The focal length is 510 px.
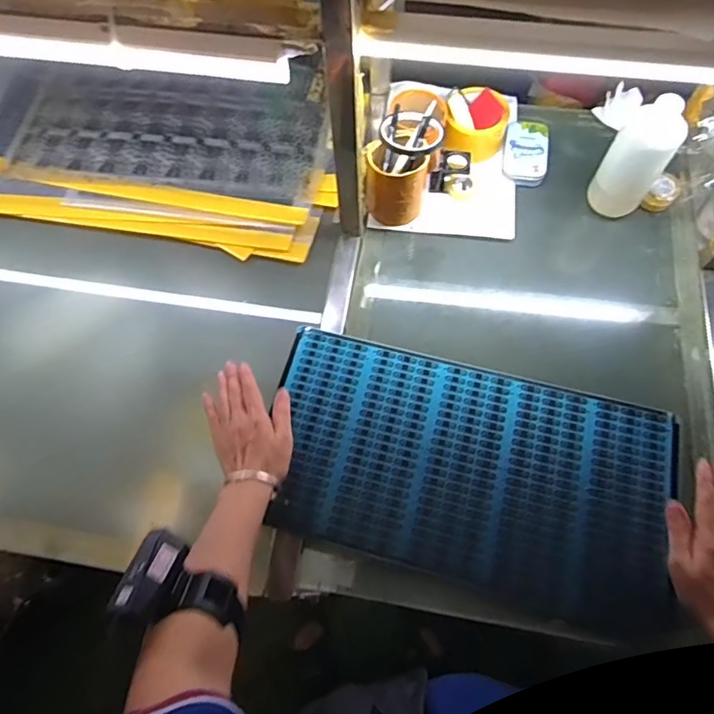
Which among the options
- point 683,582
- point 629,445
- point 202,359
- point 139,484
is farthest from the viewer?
point 202,359

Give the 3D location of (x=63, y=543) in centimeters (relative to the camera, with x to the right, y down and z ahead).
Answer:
(-34.0, 21.6, 58.9)

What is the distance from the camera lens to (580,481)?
1.980 feet

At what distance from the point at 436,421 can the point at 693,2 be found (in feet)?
1.582

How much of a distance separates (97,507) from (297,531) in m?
0.295

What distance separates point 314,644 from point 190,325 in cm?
81.7

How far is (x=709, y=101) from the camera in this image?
78.6 cm

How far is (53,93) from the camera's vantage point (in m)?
0.875

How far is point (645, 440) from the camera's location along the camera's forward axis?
621 mm

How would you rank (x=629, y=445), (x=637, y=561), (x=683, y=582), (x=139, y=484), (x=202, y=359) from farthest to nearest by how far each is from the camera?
(x=202, y=359), (x=139, y=484), (x=629, y=445), (x=637, y=561), (x=683, y=582)

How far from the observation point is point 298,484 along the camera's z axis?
0.605 meters

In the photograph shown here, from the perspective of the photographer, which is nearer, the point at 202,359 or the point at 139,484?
the point at 139,484

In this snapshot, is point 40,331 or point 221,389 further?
point 40,331

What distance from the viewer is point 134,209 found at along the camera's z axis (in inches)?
30.23

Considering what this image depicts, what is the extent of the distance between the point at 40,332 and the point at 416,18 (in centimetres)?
67.5

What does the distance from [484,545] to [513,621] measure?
80mm

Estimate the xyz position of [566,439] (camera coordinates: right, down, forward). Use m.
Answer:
(0.257, 0.102, 0.624)

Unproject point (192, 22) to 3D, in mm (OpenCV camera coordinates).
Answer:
(-156, -317, 482)

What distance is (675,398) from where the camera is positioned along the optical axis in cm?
64.7

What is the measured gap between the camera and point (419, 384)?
2.158ft

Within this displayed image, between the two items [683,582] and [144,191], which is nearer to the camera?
[683,582]

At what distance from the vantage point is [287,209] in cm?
74.9

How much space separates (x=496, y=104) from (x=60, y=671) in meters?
1.313
